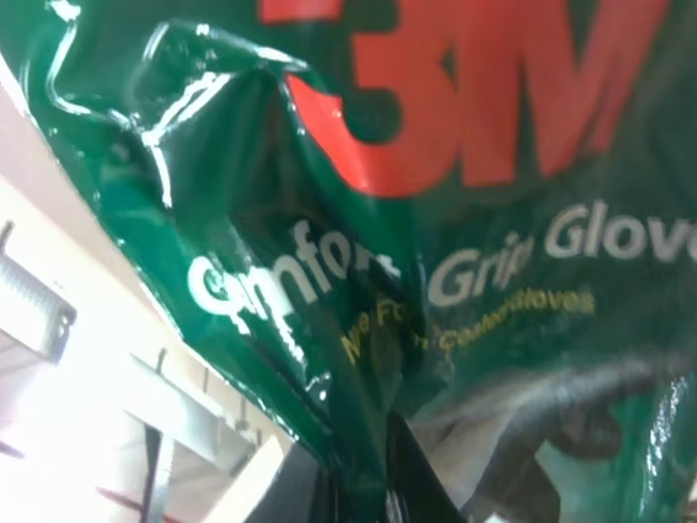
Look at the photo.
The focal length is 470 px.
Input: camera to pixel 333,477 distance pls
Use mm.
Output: 69 mm
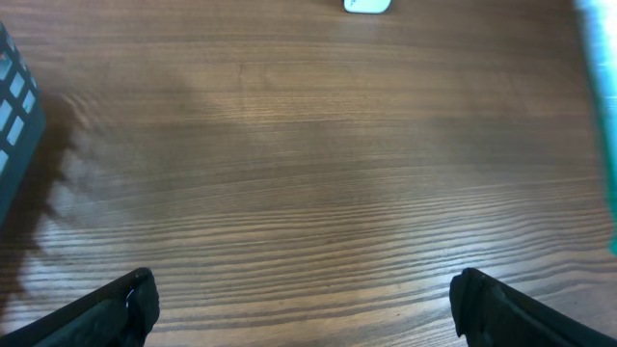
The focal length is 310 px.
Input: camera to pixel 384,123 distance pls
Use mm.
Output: 447 mm
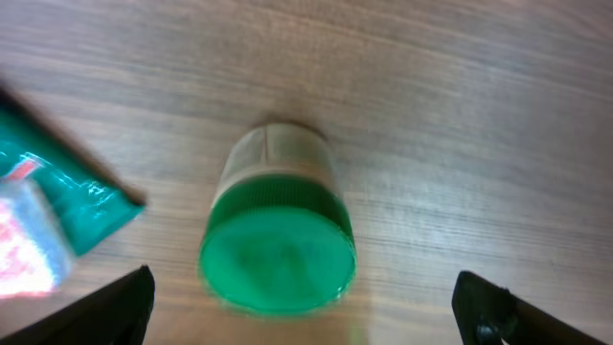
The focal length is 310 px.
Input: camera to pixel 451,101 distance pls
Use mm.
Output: 182 mm
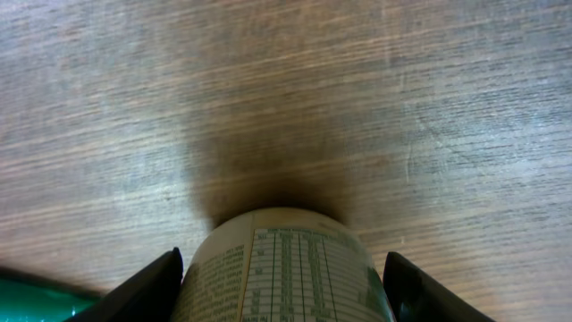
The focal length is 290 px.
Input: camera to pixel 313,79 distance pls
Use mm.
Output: 76 mm
